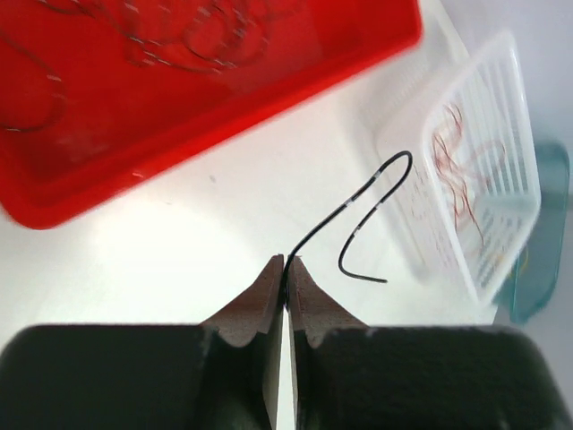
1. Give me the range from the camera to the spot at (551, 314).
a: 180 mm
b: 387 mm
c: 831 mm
c
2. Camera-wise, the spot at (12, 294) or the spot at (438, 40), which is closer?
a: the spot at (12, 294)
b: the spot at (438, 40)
a
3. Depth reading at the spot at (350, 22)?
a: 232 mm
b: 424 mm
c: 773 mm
b
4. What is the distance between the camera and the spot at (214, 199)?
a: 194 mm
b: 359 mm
b
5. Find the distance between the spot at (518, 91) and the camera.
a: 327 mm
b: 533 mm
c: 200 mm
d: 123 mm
b
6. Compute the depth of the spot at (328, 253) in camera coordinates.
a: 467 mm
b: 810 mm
a
